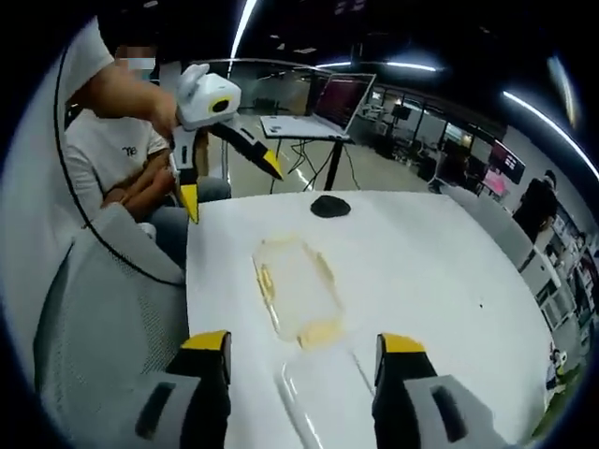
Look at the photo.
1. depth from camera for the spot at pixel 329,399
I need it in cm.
18.2 cm
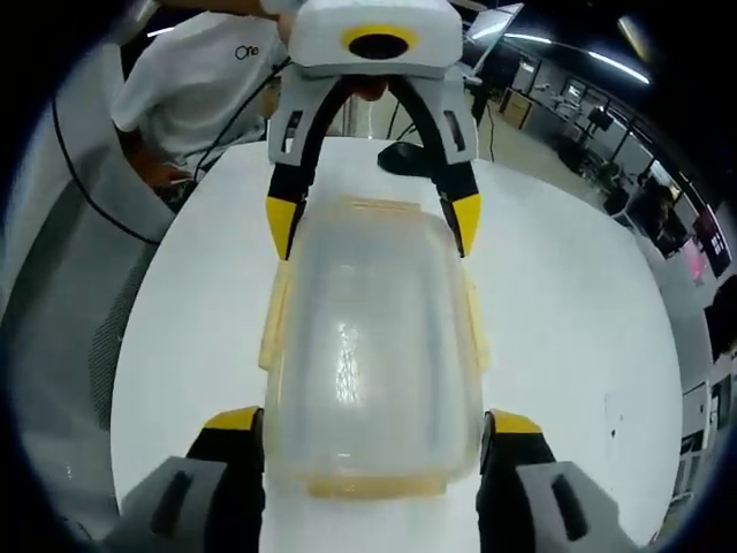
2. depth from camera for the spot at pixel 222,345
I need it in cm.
17.6 cm
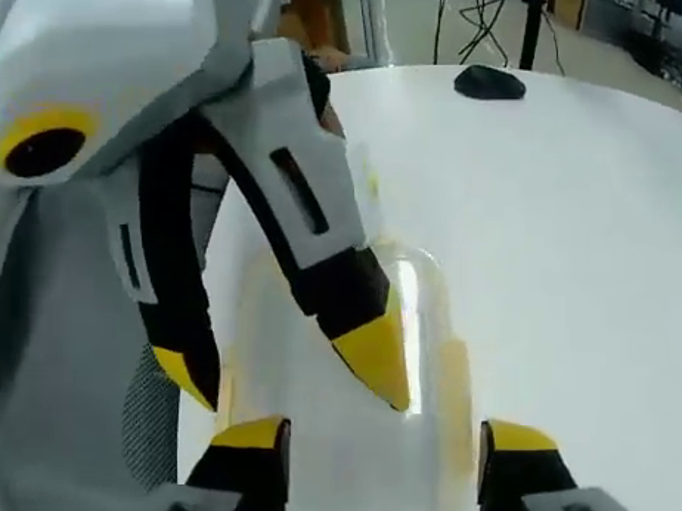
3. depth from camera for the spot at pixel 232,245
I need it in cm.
28.7 cm
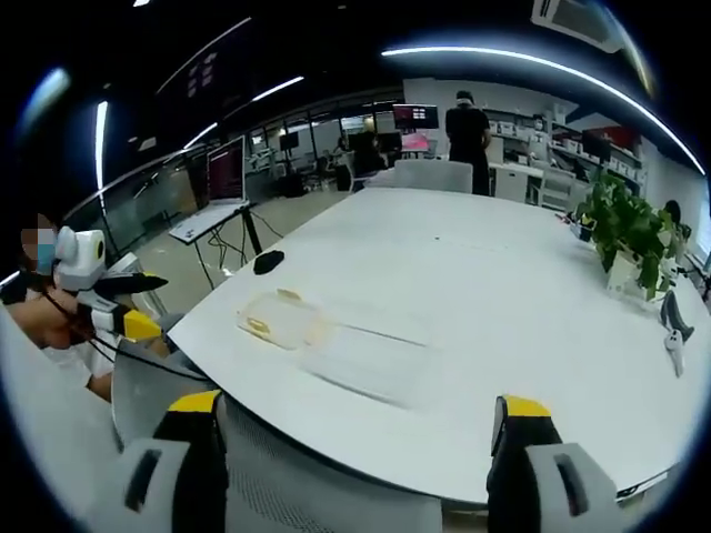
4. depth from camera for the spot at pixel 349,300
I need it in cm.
46.1 cm
